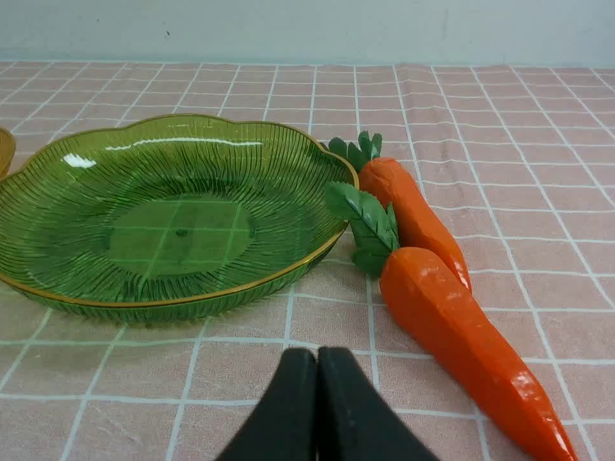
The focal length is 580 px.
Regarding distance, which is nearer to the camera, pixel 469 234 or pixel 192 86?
pixel 469 234

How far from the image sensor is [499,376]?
0.268m

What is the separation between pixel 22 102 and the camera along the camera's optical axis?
615 millimetres

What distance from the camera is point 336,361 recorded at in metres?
0.107

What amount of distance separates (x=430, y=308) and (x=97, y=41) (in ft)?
1.959

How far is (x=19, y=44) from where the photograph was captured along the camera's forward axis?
729 millimetres

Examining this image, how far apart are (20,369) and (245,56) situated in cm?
51.5

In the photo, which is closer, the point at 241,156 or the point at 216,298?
the point at 216,298

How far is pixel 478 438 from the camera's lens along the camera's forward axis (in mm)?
276

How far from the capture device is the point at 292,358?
0.353 ft

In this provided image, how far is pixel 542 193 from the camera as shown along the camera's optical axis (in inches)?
18.27

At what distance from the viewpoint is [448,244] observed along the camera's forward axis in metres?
0.358

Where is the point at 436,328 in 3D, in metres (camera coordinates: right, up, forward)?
(0.066, -0.051, 0.300)

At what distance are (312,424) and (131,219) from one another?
0.366 meters

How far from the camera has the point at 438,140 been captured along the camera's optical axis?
544 mm

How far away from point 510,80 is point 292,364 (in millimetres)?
641

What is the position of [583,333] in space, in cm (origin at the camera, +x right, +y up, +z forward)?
(15.7, -5.9, 33.4)

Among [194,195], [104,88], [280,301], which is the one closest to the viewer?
[280,301]

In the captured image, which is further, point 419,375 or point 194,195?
point 194,195

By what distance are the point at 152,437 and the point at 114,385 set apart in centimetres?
4.1

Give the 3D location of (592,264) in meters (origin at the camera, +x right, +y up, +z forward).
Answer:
(0.188, -0.023, 0.388)

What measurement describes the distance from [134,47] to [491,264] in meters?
0.538

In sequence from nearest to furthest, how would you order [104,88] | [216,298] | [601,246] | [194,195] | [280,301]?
1. [216,298]
2. [280,301]
3. [601,246]
4. [194,195]
5. [104,88]
